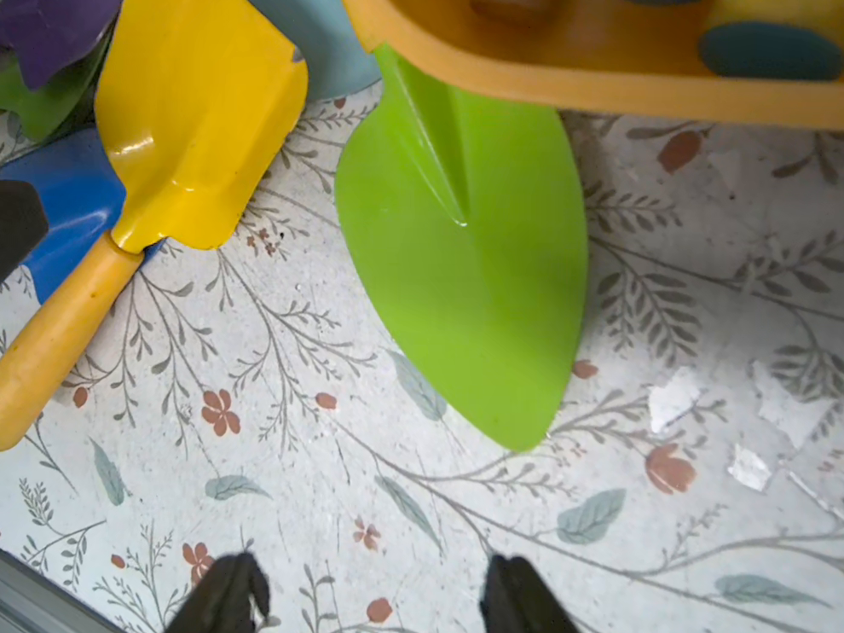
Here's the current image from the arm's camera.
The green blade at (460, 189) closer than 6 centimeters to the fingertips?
no
